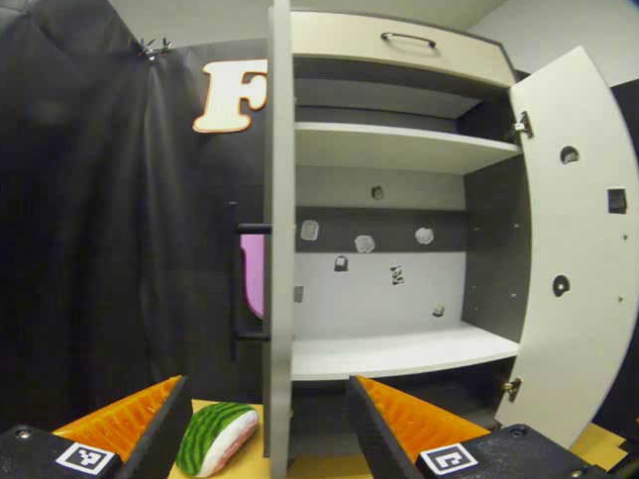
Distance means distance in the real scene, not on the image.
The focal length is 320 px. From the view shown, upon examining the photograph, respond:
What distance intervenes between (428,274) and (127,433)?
2.507 feet

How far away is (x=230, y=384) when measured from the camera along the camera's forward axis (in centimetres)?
89.4

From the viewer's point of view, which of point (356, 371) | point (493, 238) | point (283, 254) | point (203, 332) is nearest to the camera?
point (283, 254)

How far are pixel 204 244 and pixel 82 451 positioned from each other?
0.873 m

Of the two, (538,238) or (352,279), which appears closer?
(538,238)

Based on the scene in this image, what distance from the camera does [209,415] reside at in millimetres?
593

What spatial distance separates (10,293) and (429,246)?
95.0 cm

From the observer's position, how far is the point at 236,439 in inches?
21.58

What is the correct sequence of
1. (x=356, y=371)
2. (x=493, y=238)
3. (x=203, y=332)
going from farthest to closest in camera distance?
(x=203, y=332) → (x=493, y=238) → (x=356, y=371)

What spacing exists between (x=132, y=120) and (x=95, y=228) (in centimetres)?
41.6

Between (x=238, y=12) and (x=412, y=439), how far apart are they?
143.1cm

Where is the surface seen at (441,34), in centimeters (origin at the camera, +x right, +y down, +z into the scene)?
(27.6, -47.7, 49.1)

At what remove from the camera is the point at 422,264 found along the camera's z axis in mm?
756

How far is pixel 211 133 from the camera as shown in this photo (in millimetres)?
883

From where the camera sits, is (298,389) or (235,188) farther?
(235,188)

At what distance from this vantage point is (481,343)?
56.4 centimetres

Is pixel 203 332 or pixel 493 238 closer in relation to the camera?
pixel 493 238

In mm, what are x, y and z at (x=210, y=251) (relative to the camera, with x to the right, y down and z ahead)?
(-317, 41, 883)

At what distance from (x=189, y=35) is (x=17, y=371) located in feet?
4.349

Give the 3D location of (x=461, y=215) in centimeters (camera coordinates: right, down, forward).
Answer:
(37.2, -7.1, 76.7)

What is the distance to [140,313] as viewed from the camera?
2.744ft

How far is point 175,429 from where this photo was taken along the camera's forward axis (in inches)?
4.12

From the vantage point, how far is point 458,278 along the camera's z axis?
776 mm
